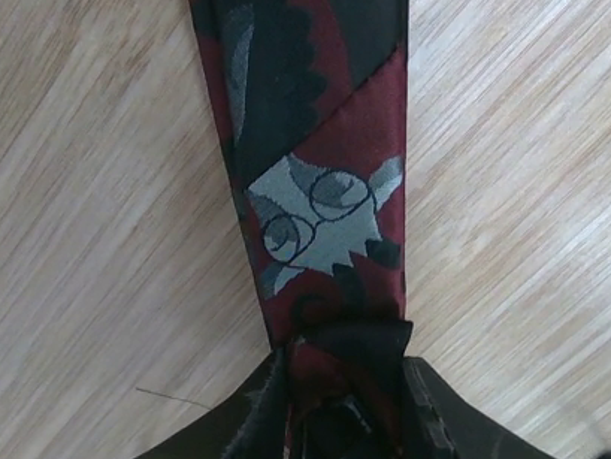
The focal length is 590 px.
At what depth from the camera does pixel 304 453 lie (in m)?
0.14

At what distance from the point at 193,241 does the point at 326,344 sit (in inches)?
1.50

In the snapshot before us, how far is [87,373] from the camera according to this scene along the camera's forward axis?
151 millimetres

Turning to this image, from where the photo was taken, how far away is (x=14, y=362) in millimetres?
147

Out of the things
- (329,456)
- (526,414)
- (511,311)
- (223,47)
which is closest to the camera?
(223,47)

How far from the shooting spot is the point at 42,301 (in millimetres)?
139

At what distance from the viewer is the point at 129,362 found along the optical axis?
151 mm

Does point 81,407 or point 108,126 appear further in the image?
point 81,407

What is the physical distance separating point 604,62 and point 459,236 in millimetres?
50

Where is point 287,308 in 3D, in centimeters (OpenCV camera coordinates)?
(-0.4, 1.9, 13.7)

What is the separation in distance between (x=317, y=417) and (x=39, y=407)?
0.07 meters

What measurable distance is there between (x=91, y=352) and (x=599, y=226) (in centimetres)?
13.2

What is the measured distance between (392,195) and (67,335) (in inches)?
3.33

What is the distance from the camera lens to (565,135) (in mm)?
131

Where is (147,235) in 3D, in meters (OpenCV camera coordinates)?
(-0.035, 0.002, 0.133)

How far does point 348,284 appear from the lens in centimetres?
13.4

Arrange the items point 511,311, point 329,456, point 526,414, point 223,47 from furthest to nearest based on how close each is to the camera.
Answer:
point 526,414 > point 511,311 > point 329,456 > point 223,47

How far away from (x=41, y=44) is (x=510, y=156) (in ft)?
0.32

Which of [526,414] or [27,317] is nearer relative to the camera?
[27,317]

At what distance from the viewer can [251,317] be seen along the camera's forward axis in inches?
5.81

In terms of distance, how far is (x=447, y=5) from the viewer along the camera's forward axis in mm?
114

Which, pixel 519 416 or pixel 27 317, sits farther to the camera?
pixel 519 416

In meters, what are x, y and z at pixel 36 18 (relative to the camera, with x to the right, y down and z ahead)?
(-0.047, -0.037, 0.109)
